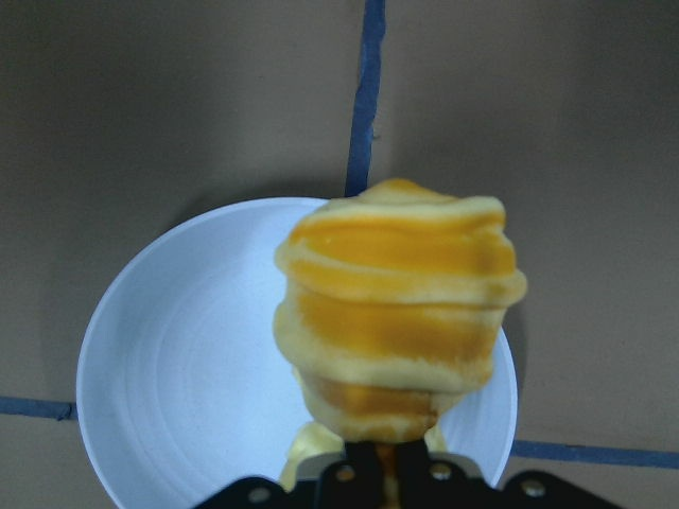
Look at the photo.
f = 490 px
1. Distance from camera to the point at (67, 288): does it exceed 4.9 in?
yes
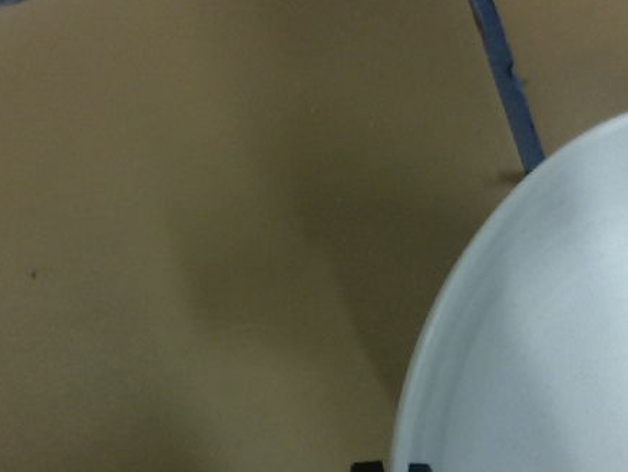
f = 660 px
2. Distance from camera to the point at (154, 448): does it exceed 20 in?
no
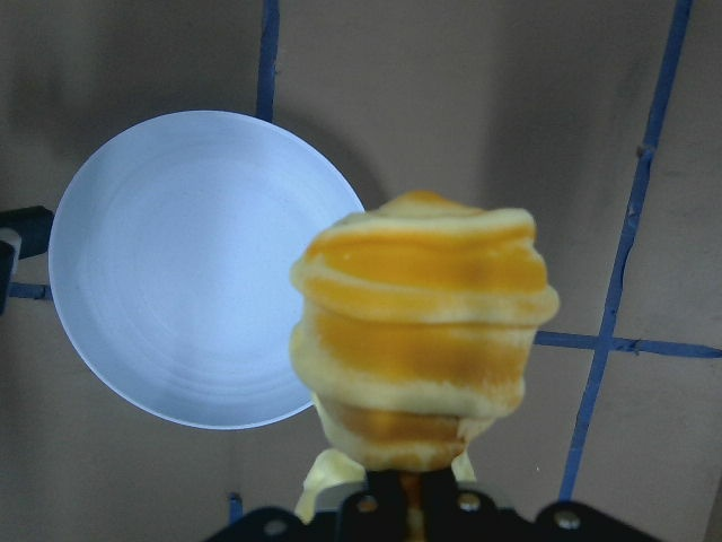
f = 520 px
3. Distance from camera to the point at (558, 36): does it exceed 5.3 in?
yes
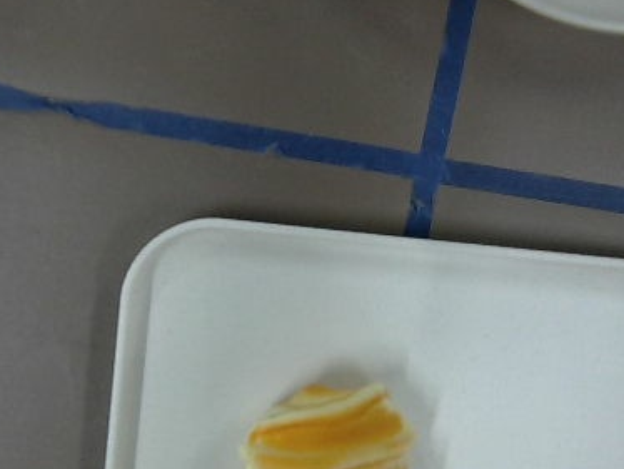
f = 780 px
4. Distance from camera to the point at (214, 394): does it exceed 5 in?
yes
